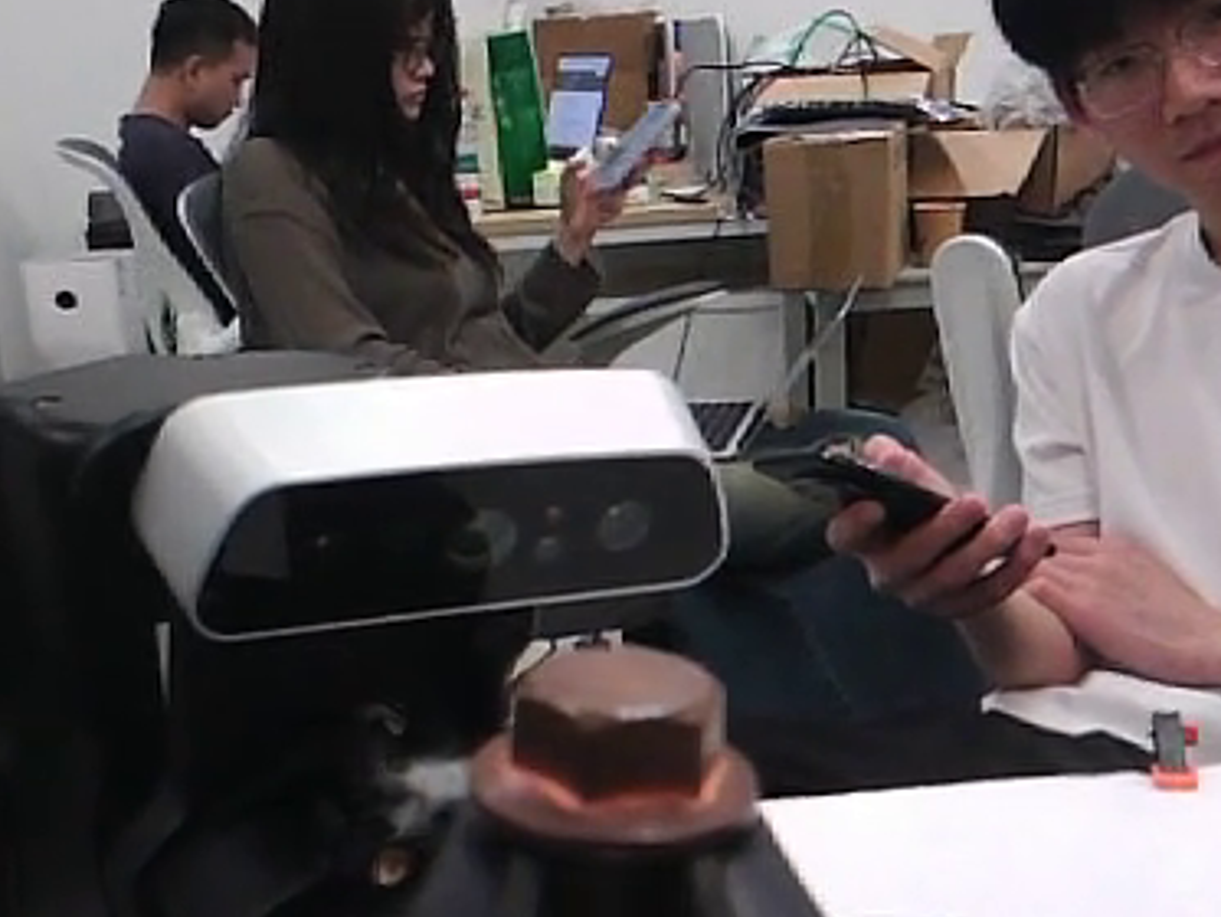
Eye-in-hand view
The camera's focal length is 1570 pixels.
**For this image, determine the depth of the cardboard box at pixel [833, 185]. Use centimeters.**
~198.2 centimeters

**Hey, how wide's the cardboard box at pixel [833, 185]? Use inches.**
~6.8 inches

